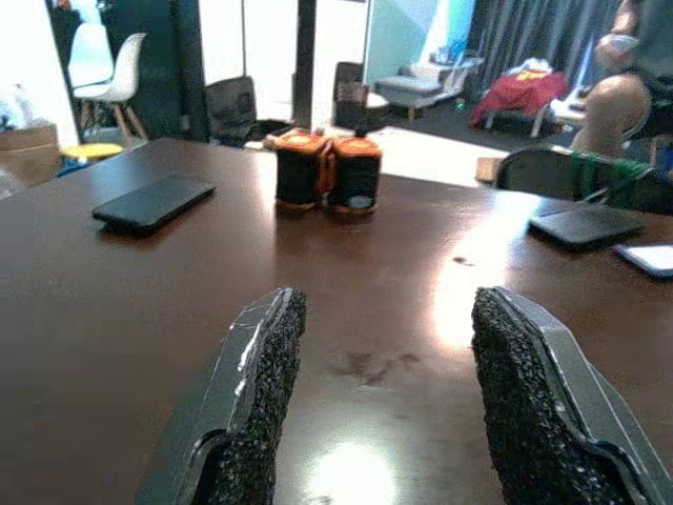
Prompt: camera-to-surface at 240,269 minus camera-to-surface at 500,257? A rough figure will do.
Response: -6 cm

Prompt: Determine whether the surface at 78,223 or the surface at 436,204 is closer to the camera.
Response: the surface at 78,223

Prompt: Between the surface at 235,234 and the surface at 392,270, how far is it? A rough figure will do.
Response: 18 cm

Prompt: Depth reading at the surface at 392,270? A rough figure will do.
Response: 43 cm

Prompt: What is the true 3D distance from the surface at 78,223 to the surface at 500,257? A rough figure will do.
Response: 46 cm

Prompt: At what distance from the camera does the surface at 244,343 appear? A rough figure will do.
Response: 8 cm

